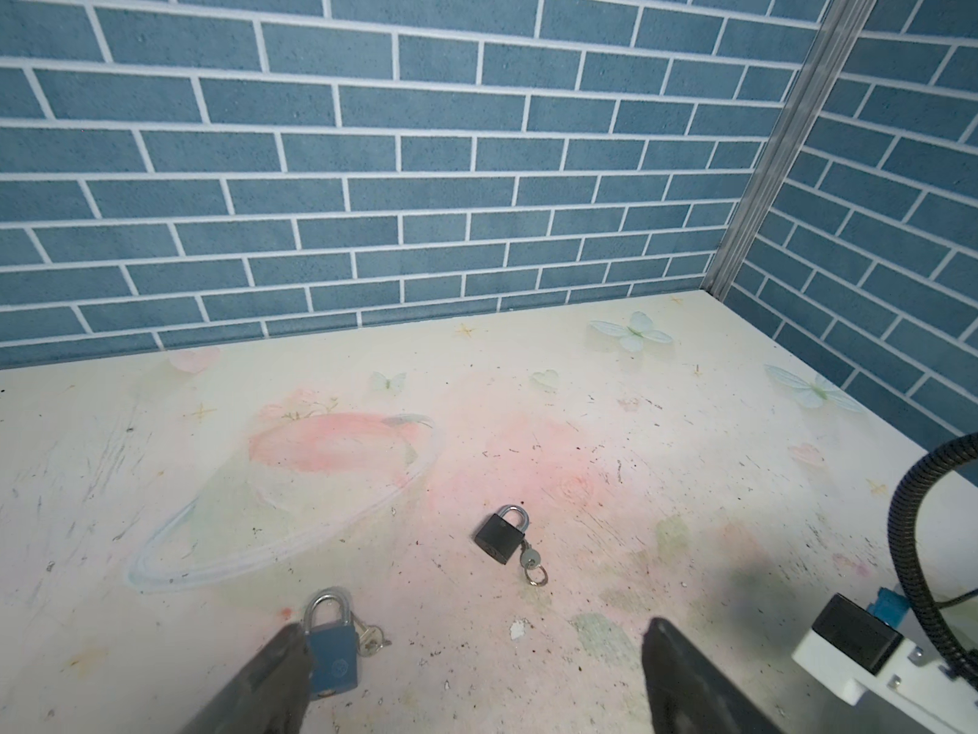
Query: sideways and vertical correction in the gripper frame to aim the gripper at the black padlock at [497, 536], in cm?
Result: The sideways and vertical offset from the gripper's axis to the black padlock at [497, 536] is 2.5 cm to the right and 15.9 cm down.
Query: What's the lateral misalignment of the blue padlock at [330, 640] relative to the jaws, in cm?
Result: The side offset from the fingertips to the blue padlock at [330, 640] works out to 9.2 cm to the left.
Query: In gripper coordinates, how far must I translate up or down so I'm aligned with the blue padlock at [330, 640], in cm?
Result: The up/down move of the end effector in its own frame that lines it up with the blue padlock at [330, 640] is 16.9 cm down.
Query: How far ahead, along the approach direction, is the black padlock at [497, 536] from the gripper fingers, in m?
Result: In the pointing direction, the distance still to close between the jaws and the black padlock at [497, 536] is 0.196 m.
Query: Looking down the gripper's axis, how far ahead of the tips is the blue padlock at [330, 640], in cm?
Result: For the fingertips to be even with the blue padlock at [330, 640], the arm must advance 11.9 cm.
